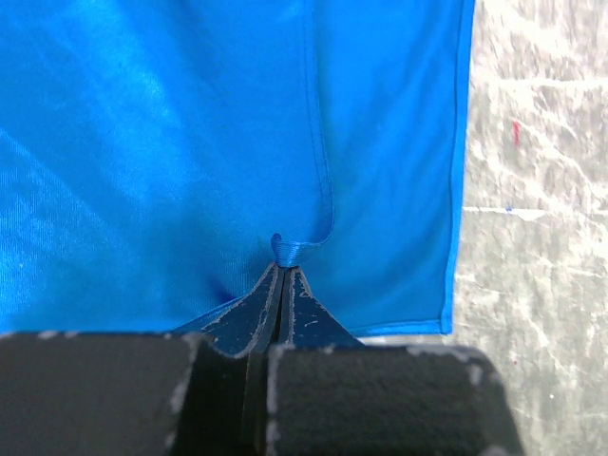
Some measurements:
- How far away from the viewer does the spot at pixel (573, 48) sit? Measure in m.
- 0.228 metres
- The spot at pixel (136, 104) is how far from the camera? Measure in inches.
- 7.0 inches
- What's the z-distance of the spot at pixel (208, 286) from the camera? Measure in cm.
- 19.2 centimetres
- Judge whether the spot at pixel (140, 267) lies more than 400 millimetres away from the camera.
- no
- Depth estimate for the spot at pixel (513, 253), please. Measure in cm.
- 23.2 centimetres
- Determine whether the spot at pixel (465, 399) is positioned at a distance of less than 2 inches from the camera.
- yes
